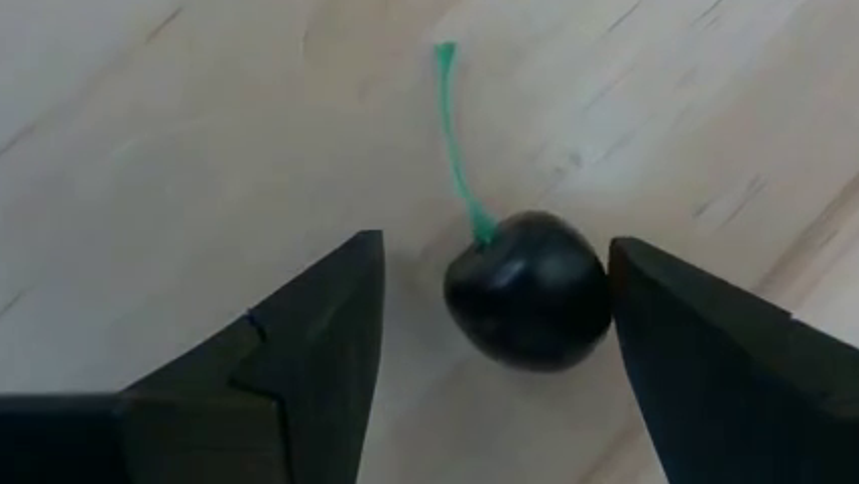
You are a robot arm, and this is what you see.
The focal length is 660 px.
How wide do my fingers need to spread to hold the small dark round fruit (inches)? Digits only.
0.9
